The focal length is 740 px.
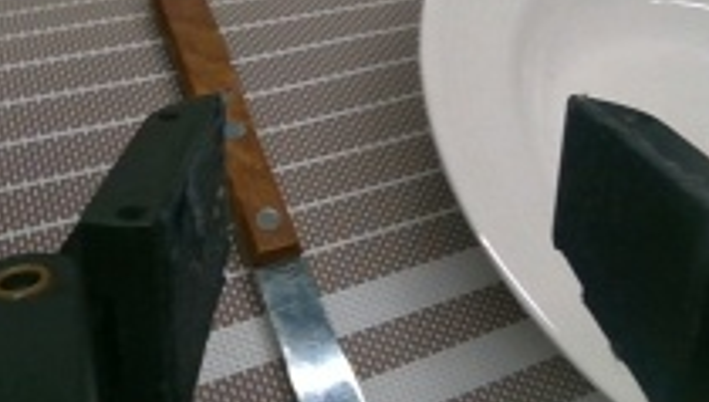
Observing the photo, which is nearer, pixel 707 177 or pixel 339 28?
pixel 707 177

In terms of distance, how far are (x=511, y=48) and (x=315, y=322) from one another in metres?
0.10

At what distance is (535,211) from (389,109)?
0.06 m

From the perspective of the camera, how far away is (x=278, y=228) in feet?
0.61

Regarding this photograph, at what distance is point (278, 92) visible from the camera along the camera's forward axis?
0.22m

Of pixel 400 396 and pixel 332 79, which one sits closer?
pixel 400 396

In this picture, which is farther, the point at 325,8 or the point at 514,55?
the point at 325,8

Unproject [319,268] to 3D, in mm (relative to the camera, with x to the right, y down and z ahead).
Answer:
(-9, 17, 193)

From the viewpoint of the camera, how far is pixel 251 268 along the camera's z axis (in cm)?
18.6

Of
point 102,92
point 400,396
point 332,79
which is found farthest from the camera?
point 332,79

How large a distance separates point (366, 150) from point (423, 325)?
5.3 cm

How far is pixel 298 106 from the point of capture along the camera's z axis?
0.709ft

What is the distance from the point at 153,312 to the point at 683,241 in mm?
55

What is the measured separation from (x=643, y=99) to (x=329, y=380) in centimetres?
13.9

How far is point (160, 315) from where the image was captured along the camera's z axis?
0.215ft

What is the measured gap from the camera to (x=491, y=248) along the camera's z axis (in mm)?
165

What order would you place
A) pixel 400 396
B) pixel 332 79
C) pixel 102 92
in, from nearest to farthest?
pixel 400 396, pixel 102 92, pixel 332 79

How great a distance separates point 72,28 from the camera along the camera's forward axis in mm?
213

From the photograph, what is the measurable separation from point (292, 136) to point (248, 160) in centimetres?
2.2

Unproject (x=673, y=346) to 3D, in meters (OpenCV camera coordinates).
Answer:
(0.035, 0.016, 0.083)

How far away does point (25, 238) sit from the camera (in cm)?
17.7

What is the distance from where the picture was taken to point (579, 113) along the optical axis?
0.327 ft

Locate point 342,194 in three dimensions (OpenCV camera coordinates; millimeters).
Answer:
(-4, -2, 205)
